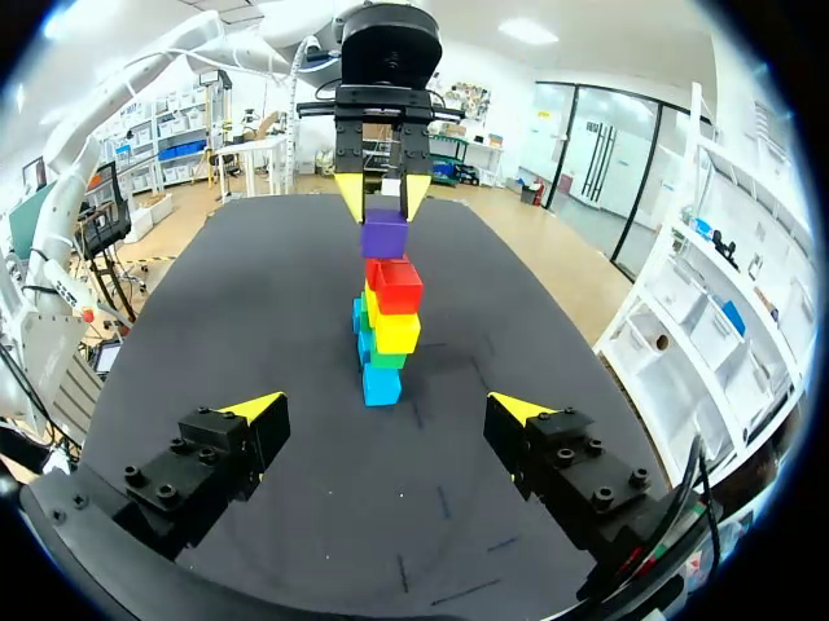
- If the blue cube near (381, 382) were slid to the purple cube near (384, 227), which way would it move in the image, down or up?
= up
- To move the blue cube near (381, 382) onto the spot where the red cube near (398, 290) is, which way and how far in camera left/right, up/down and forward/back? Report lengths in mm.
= right 15, up 80, back 34
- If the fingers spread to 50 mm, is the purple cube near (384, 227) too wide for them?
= no
